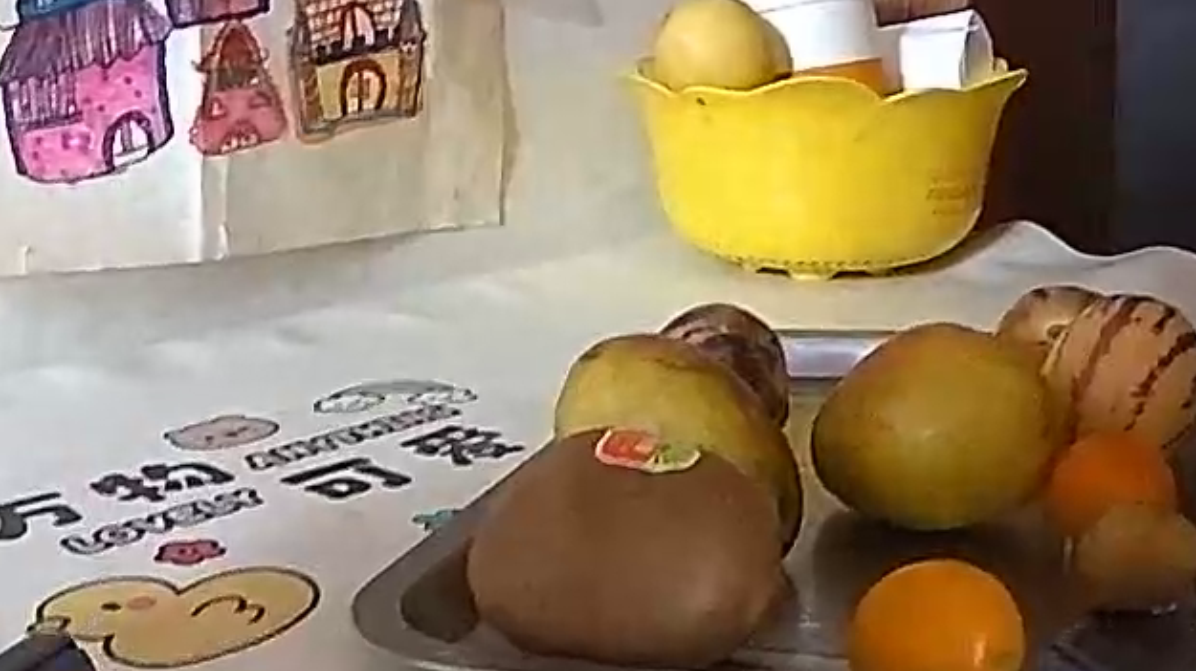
In a top-to-bottom list of what's in the photo, would the yellow fruit at (714, 44) be placed ahead of the brown kiwi? -> Yes.
If a sonar at the camera pinged, whose echo would come back first, the yellow-green pear or the yellow fruit at (714, 44)? -> The yellow-green pear.
If someone blew on the yellow bowl at (816, 174) from the side facing away from the middle of the photo, which way would it drift in the image, left or right? -> Left.
Which vertical edge of the frame is the closest one to the yellow bowl at (816, 174), right or left? -> Right.
On a centred gripper, which side is a bumper pad against the yellow-green pear least needed, left or right? -> Left.
To line the yellow-green pear up horizontally with the brown kiwi in the image, which way should it not slide, right or left? -> Right.
